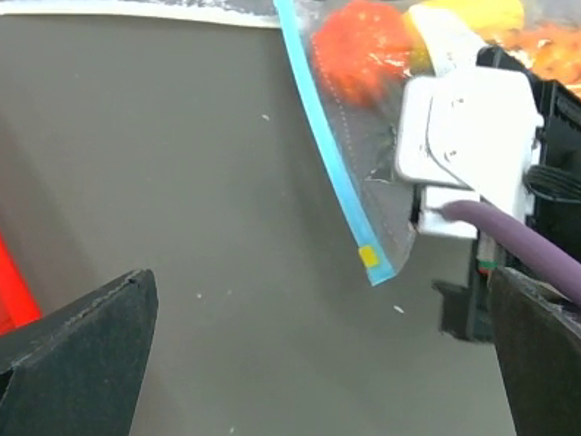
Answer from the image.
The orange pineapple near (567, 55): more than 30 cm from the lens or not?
Yes
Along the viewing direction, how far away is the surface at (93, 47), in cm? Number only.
48.2
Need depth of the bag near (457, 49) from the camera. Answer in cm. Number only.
39.1
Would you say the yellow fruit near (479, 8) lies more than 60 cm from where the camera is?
No
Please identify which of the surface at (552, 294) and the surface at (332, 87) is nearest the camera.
surface at (552, 294)
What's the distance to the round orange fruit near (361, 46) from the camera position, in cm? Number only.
42.8
